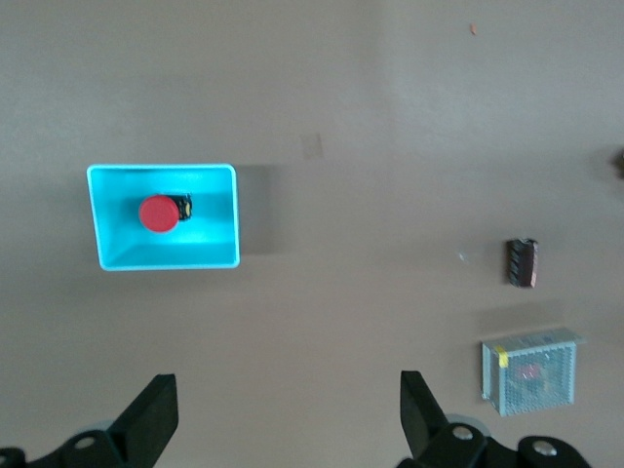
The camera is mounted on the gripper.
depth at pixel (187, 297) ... 47.8 cm
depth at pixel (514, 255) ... 49.8 cm
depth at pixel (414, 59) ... 43.6 cm
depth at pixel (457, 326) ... 52.5 cm
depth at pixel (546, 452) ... 9.3 cm
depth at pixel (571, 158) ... 48.3 cm
